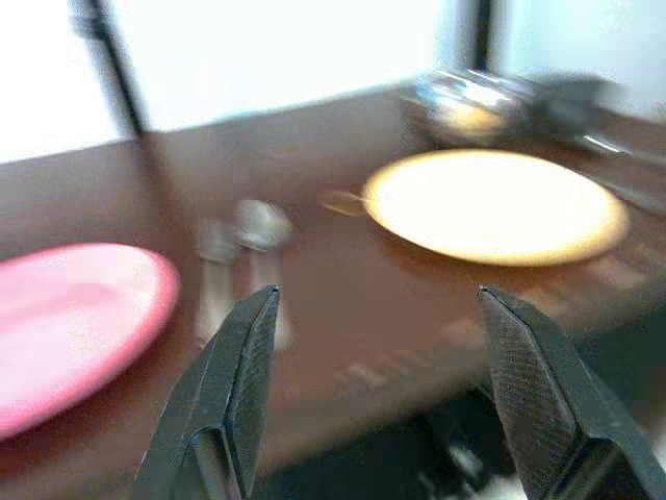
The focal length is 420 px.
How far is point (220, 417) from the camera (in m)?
0.067
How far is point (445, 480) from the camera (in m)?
0.803
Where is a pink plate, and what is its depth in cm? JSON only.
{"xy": [84, 307], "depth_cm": 31.0}
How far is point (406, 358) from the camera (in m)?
0.266
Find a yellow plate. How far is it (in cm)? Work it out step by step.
Pixel: (465, 202)
Edges: (364, 188), (628, 226)
Apparent size = √((628 - 364)² + (226 - 188)²) = 267 px
Physical size ≈ 24.9 cm
Depth = focal length · physical size / apparent size = 420 · 24.9 / 267 = 39.2 cm
